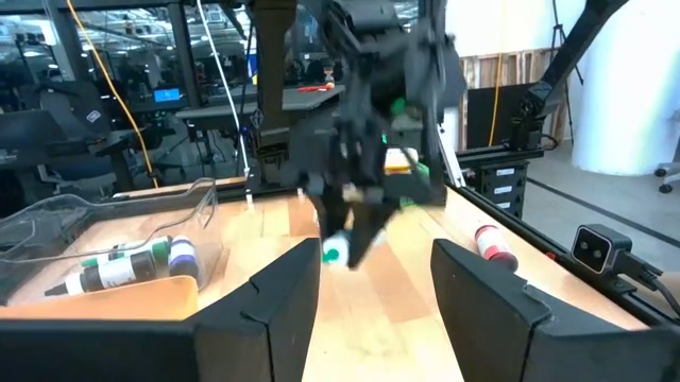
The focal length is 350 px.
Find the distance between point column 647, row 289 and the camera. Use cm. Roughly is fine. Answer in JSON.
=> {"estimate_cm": 37}
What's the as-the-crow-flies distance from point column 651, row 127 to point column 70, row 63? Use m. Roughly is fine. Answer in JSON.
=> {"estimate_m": 4.85}
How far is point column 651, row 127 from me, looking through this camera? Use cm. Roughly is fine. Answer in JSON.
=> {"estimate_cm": 257}
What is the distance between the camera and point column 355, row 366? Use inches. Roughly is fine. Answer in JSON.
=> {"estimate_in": 12}
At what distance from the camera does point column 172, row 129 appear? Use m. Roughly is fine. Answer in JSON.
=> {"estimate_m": 3.47}
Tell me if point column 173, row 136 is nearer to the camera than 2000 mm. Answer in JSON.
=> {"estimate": false}
